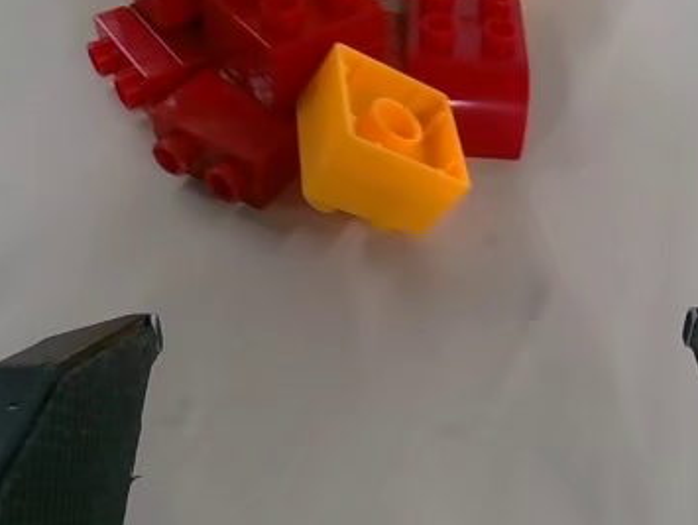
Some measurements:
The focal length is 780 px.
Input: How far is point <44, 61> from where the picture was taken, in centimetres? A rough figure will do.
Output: About 21 centimetres
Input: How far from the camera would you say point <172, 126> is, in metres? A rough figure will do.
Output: About 0.18 metres
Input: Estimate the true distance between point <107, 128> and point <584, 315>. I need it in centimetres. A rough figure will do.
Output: About 12 centimetres
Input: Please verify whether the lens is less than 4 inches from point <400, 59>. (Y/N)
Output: N
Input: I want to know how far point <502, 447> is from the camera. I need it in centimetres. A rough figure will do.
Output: About 14 centimetres
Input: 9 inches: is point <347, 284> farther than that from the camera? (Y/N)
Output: N
